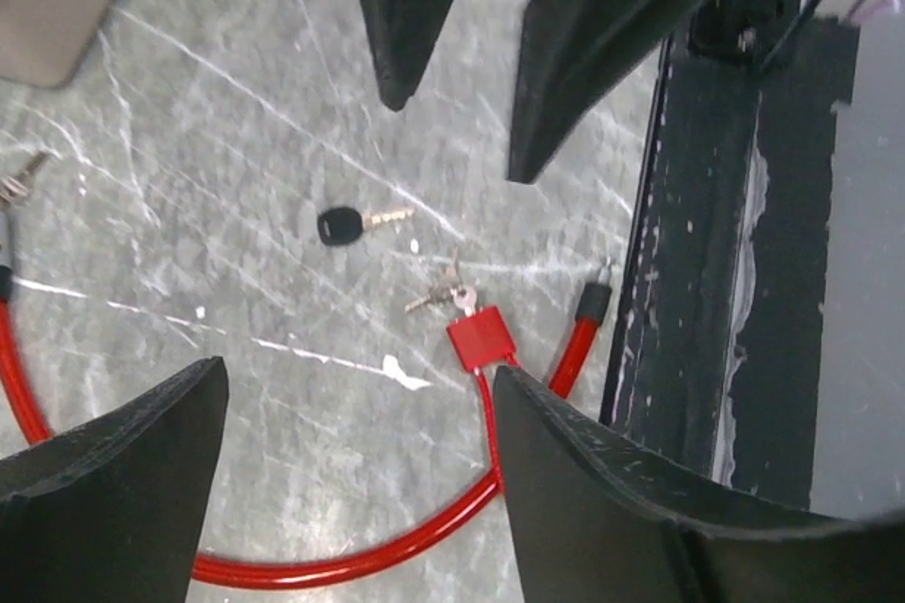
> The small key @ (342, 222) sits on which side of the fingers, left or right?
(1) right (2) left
2
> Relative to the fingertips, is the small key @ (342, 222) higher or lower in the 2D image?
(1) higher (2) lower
1
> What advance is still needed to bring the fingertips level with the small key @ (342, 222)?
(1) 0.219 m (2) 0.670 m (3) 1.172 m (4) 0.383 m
1
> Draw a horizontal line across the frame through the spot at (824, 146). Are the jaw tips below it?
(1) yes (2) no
1
